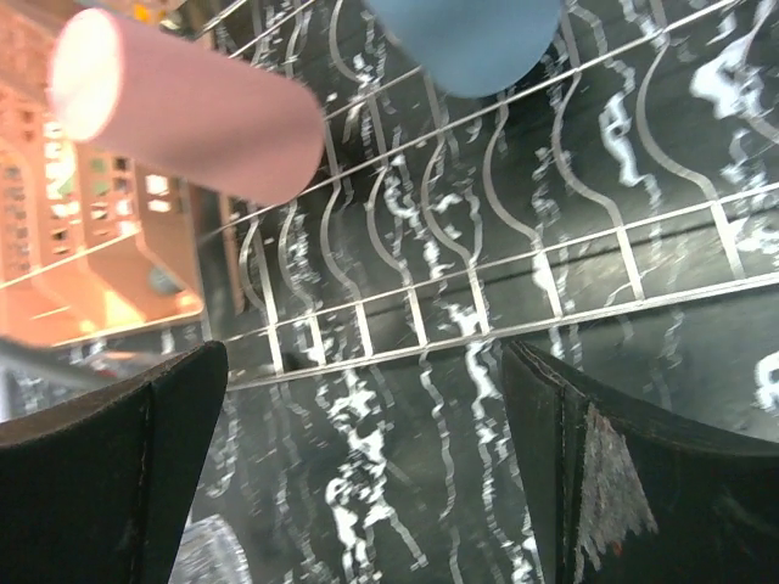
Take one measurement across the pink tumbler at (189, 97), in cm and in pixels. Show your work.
True span ~ 6.9 cm
Edge pixels: (163, 172), (206, 49)
Apparent span = sqrt((206 - 163)**2 + (172 - 49)**2) = 130 px
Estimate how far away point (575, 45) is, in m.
0.277
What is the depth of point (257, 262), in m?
0.410
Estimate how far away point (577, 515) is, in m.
0.095
